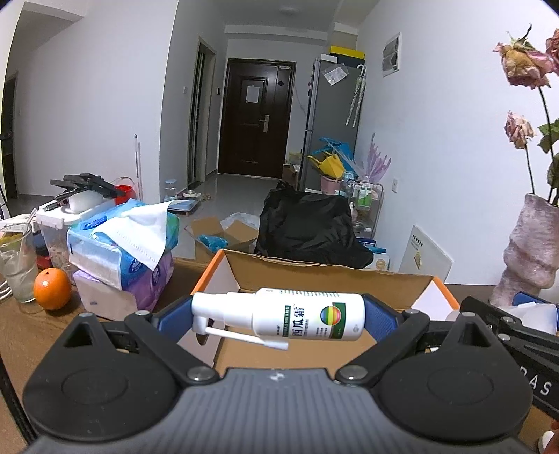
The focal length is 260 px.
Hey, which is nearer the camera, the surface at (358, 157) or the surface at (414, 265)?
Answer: the surface at (414, 265)
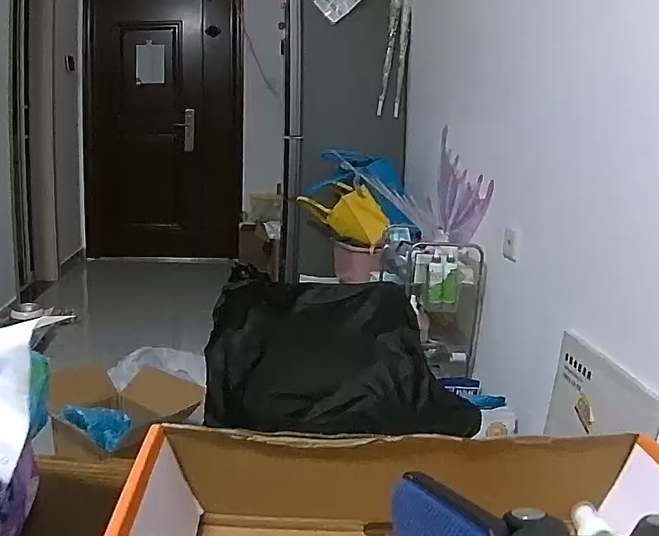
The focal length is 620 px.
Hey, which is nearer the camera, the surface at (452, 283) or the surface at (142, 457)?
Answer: the surface at (142, 457)
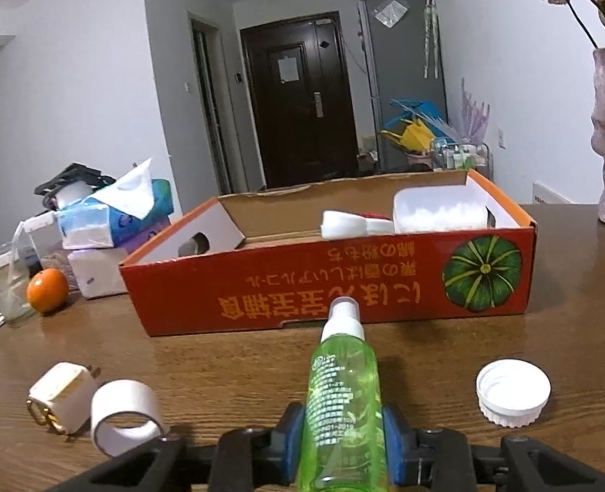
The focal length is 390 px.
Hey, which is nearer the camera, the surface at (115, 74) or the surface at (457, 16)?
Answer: the surface at (457, 16)
